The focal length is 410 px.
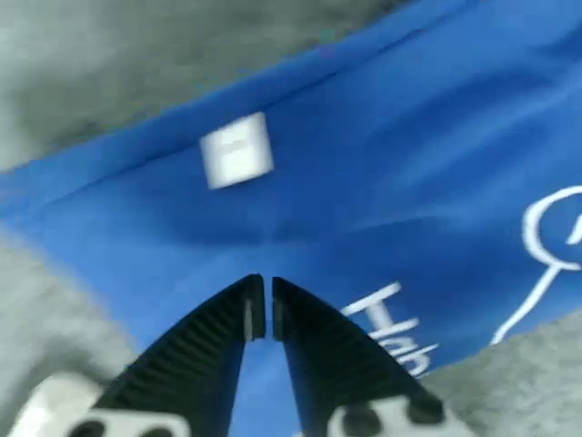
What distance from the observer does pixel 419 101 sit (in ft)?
0.447

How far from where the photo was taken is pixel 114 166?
0.143 metres

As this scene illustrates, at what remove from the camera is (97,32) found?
0.427 feet

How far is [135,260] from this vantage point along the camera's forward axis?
0.157 m

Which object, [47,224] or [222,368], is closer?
[222,368]

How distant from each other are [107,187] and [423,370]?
148mm

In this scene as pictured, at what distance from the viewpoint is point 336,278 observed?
161 millimetres

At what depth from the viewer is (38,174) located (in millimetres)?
142

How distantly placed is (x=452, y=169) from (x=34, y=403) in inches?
7.20

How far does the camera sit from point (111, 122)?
140 mm

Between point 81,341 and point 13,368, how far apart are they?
3.6 centimetres

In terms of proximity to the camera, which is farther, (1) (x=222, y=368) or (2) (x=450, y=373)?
(2) (x=450, y=373)

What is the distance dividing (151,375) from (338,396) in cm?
3.9

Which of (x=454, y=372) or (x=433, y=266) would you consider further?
(x=454, y=372)

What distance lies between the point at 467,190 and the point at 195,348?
0.107m

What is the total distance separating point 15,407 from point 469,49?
237 mm

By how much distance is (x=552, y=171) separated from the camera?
14.4 centimetres

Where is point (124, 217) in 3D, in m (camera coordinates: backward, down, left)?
(-0.150, -0.001, 0.060)

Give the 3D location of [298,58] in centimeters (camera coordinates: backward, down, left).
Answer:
(-13.1, -5.1, -0.3)

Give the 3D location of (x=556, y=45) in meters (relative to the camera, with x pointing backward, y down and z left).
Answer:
(-0.129, -0.055, -0.084)

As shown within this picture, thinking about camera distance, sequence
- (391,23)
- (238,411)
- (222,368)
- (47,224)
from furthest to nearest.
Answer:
(238,411) > (47,224) > (391,23) > (222,368)

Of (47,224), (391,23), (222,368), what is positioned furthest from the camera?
(47,224)

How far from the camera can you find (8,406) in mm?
187
